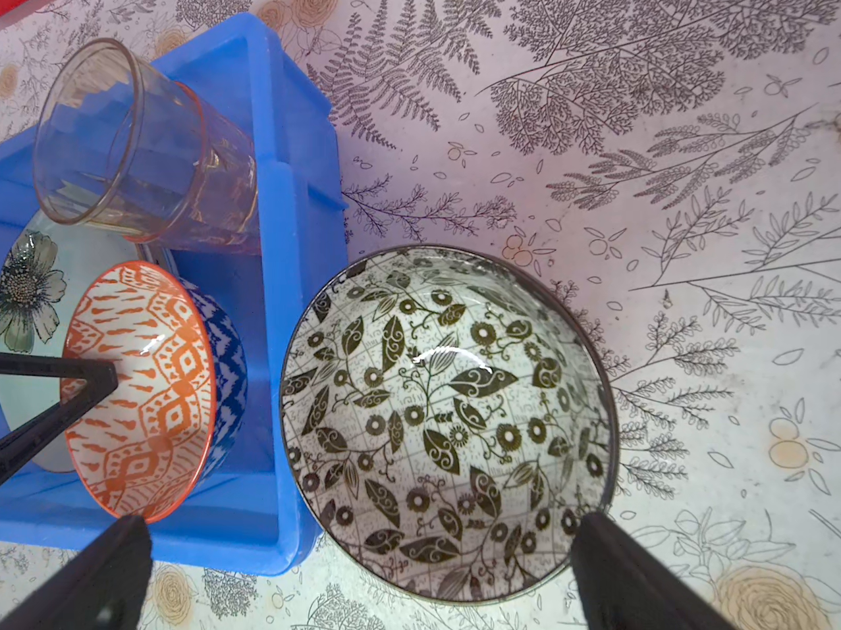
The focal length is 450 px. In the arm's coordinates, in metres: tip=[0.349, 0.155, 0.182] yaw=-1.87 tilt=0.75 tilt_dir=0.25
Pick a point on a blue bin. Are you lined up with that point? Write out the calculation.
Blue bin: at (244, 525)
Spot straight below the gripper: (469, 450)
Offset right in the image ≈ -0.107 m
Offset up in the image ≈ -0.038 m
Image right, in the arm's axes = (cos(yaw), sin(yaw)) = (cos(-1.87), sin(-1.87)) = (-0.295, -0.956)
Image up, in the arm's axes = (-sin(yaw), cos(yaw)) = (0.956, -0.295)
Move = offset right × image right + offset up × image up = -0.107 × (-0.295, -0.956) + (-0.038) × (0.956, -0.295) = (-0.005, 0.114) m
Goal = tip + move = (0.349, 0.155) + (-0.005, 0.114) = (0.344, 0.269) m
Distance to move = √((-0.005)² + 0.114²) = 0.114 m
Lined up (within 0.02 m)? 0.114 ≥ 0.02, so no
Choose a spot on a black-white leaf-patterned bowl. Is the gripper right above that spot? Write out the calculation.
Black-white leaf-patterned bowl: at (450, 435)
Spot straight below the gripper: (469, 450)
Offset right in the image ≈ -0.009 m
Offset up in the image ≈ 0.005 m
Image right, in the arm's axes = (cos(yaw), sin(yaw)) = (cos(-1.87), sin(-1.87)) = (-0.295, -0.956)
Image up, in the arm's axes = (-sin(yaw), cos(yaw)) = (0.956, -0.295)
Move = offset right × image right + offset up × image up = -0.009 × (-0.295, -0.956) + 0.005 × (0.956, -0.295) = (0.007, 0.007) m
Goal = tip + move = (0.349, 0.155) + (0.007, 0.007) = (0.356, 0.162) m
Distance to move = √(0.007² + 0.007²) = 0.010 m
Lined up (within 0.02 m)? 0.010 < 0.02, so yes
